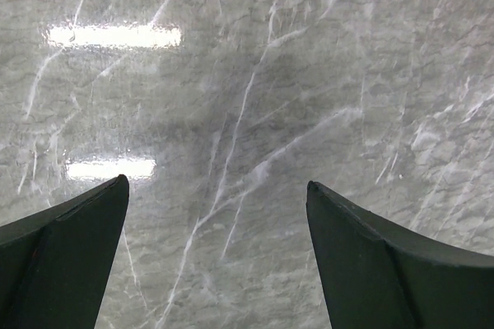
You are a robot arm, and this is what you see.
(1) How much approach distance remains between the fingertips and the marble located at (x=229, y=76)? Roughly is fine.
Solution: 10 cm
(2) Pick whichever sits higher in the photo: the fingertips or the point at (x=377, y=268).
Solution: The fingertips
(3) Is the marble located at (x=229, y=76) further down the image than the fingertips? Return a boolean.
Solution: False
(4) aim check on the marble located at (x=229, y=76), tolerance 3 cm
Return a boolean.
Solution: True
